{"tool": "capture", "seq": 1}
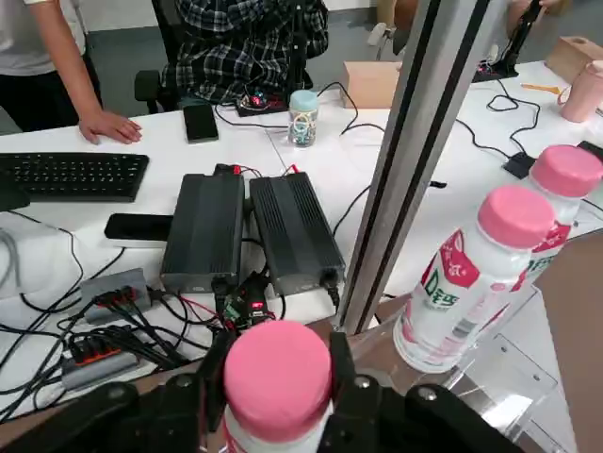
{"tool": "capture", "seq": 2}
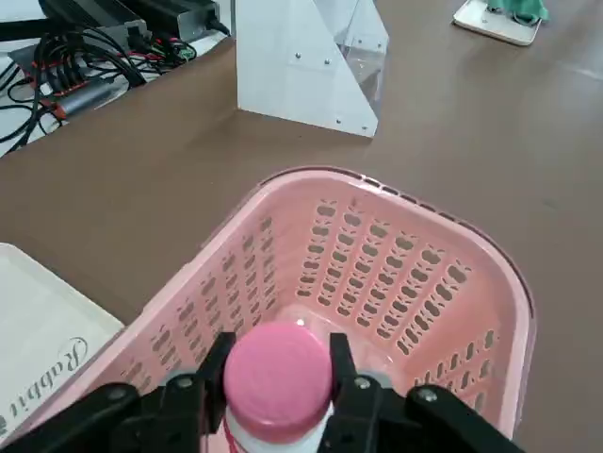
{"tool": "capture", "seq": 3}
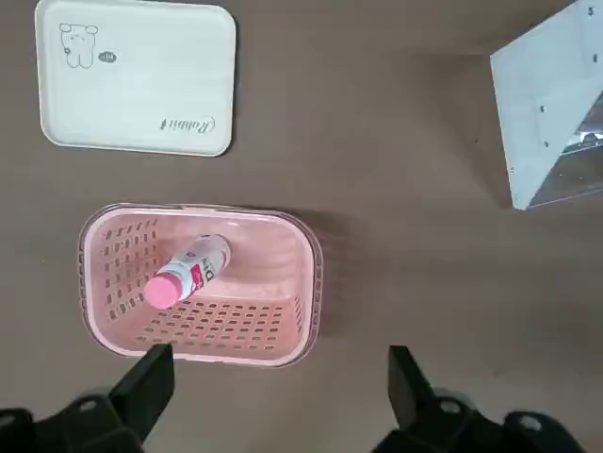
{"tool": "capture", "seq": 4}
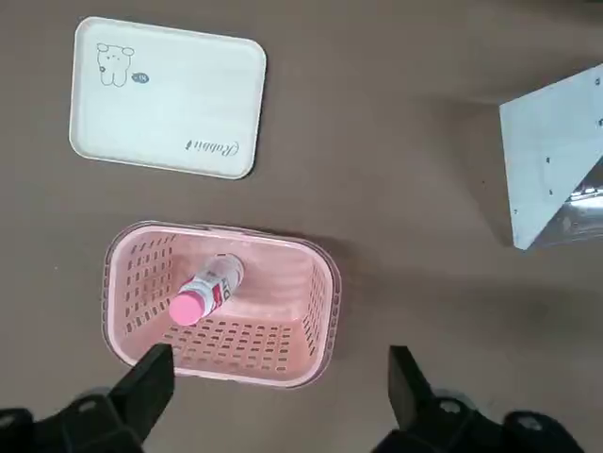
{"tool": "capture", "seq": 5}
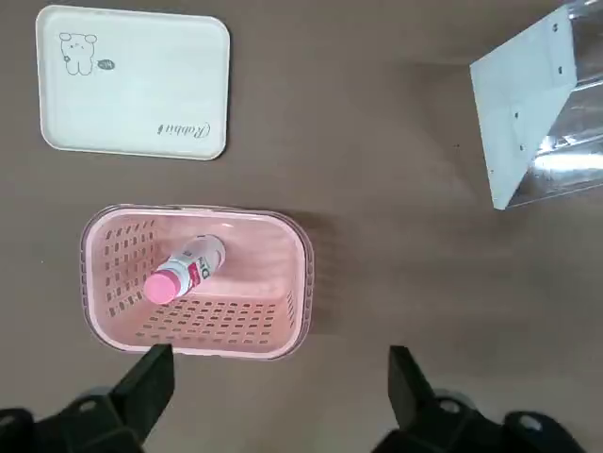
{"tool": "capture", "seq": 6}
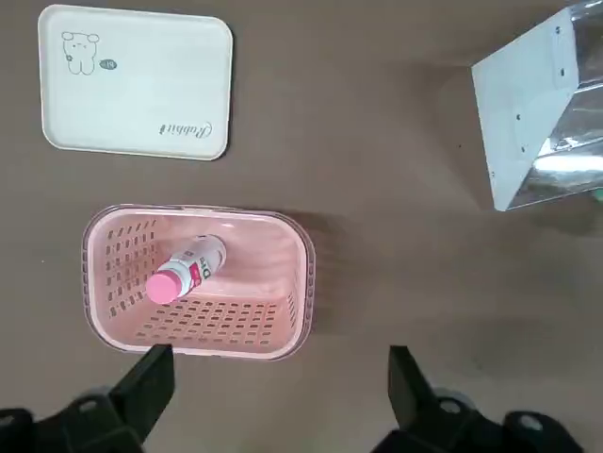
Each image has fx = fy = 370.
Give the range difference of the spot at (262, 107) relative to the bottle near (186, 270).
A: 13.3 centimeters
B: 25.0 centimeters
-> A
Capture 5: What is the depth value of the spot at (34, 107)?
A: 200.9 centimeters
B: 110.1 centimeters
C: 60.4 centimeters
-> C
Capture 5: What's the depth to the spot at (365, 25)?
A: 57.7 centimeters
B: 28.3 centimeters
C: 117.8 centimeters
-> A
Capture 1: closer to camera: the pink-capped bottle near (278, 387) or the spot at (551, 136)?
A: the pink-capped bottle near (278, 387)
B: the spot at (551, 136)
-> A
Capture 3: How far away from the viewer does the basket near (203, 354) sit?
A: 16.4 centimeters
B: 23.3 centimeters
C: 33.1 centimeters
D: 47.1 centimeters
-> D
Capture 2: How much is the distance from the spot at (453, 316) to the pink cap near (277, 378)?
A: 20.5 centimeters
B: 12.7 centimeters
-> A
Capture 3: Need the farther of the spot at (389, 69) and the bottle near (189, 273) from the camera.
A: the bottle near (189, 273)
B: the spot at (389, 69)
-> B
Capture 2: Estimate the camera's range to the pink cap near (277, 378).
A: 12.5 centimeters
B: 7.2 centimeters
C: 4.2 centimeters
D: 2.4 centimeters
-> A
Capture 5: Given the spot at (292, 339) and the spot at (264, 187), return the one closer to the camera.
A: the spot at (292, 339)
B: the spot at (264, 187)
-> A
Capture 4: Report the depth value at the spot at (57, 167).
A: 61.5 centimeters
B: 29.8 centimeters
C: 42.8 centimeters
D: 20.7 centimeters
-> A
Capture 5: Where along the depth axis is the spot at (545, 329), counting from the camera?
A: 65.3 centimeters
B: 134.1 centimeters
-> A
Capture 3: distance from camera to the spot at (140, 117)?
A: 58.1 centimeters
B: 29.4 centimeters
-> A
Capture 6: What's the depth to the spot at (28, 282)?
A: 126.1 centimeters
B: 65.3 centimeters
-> B
